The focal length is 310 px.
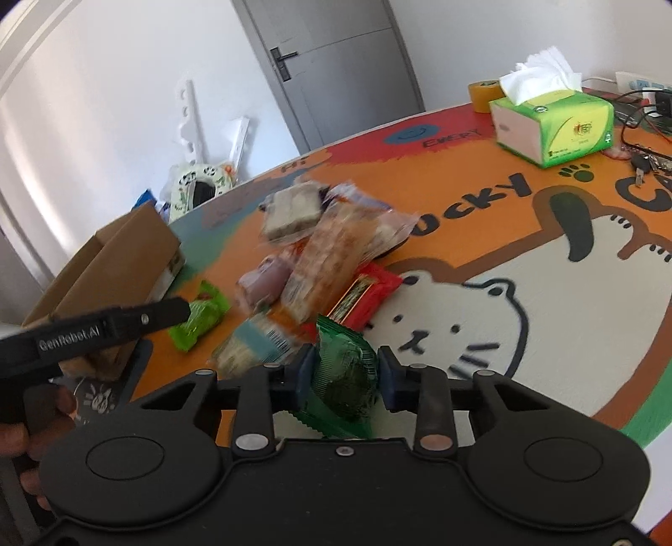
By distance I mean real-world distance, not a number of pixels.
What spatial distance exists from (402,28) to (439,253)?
1.885 meters

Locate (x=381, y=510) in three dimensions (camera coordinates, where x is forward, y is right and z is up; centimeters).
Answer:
(4.0, 0.6, -3.8)

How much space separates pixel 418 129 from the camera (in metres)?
0.474

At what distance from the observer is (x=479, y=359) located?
0.495 feet

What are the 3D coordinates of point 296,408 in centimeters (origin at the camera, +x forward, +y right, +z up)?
(9.4, -1.6, -4.2)

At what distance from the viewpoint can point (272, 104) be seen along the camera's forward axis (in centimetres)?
165.7

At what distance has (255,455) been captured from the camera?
0.171ft

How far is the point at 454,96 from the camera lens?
51.83 inches

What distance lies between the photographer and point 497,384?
0.080 m

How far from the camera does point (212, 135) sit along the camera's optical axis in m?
1.689

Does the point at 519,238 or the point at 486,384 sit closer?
the point at 486,384

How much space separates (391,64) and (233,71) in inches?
37.74

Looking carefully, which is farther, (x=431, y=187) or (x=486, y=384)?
(x=431, y=187)

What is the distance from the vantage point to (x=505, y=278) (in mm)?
184

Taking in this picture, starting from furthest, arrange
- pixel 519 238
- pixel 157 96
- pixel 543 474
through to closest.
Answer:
pixel 157 96, pixel 519 238, pixel 543 474

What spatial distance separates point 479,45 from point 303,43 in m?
1.078

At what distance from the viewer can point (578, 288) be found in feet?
0.506

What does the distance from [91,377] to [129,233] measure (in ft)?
0.581

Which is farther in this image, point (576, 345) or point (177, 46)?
point (177, 46)

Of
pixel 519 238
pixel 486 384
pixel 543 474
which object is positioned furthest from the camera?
pixel 519 238

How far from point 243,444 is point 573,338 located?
0.164 meters

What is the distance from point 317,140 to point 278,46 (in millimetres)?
669

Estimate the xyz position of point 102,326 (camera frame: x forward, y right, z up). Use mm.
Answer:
(119, -120, -25)
